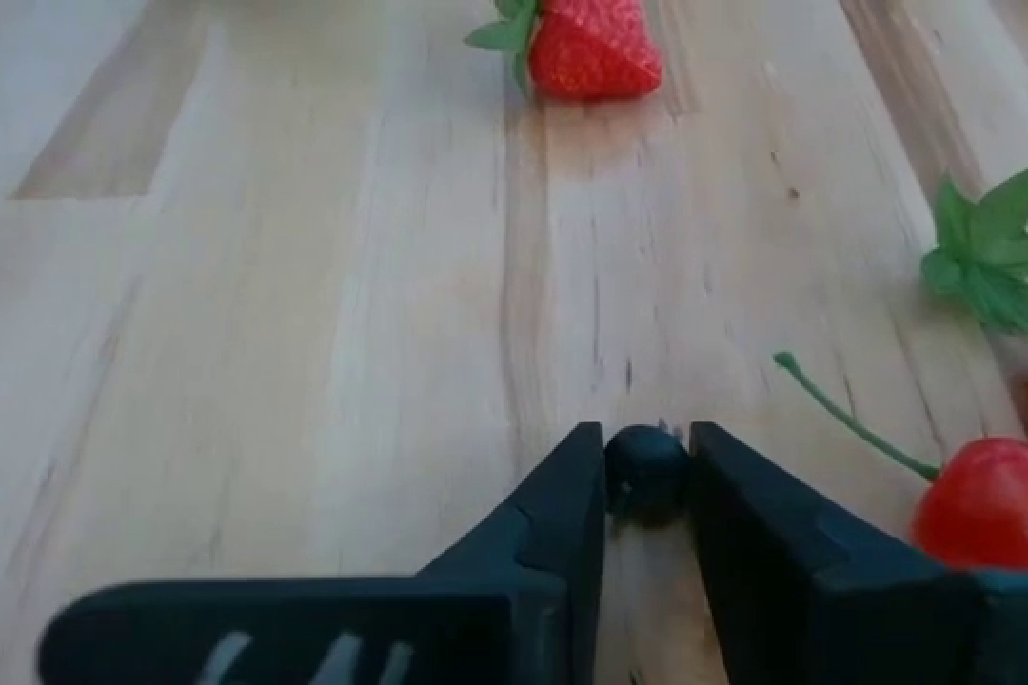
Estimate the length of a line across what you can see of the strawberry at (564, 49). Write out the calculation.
Actual span ≈ 3.9 cm
Edges: (497, 49), (657, 49)
Span in pixels = 657 - 497 = 160 px
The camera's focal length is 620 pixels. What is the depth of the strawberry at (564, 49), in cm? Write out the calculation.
Depth = focal length × actual span / span in pixels = 620 × 3.9 / 160 = 15.1 cm
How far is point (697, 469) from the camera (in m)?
0.094
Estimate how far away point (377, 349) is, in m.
0.122
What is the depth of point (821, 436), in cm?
11.4
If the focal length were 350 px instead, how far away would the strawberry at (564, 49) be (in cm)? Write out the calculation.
Depth = focal length × actual span / span in pixels = 350 × 3.9 / 160 = 8.5 cm
